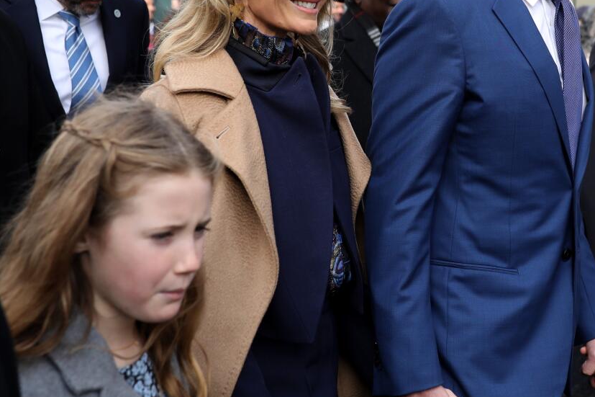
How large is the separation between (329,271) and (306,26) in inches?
23.5

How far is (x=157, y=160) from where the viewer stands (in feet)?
6.35

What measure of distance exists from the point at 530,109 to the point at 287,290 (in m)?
0.79

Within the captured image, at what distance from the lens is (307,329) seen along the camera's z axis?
7.83 feet

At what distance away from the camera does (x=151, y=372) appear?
6.83 ft

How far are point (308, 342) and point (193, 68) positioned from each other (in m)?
0.68

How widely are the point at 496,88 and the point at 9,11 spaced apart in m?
2.55

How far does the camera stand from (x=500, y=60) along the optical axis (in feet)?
8.55

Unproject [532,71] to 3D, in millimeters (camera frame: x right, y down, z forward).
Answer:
(608, -328, 2633)

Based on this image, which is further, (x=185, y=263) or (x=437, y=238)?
(x=437, y=238)

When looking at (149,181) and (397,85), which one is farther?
(397,85)

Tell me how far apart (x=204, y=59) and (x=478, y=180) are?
0.76 metres

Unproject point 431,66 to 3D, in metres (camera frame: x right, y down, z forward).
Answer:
(0.34, -0.33, 2.58)

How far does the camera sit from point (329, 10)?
2.79 meters

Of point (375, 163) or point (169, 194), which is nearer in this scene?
point (169, 194)

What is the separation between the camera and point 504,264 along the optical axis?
264 centimetres

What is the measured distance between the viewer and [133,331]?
206cm

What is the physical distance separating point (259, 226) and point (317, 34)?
659 millimetres

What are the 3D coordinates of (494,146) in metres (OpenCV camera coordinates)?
(0.50, -0.13, 2.61)

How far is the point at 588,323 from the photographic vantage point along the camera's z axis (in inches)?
114

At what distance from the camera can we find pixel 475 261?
2635 mm
